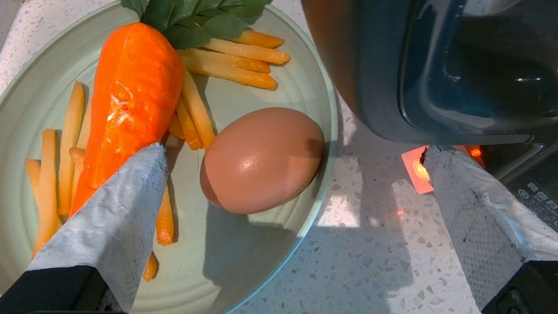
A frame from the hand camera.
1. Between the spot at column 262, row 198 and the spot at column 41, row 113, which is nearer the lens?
the spot at column 262, row 198
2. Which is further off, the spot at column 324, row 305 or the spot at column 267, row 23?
the spot at column 267, row 23
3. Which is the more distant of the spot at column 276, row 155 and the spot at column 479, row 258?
the spot at column 276, row 155
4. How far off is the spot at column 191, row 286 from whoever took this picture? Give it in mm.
164 millimetres
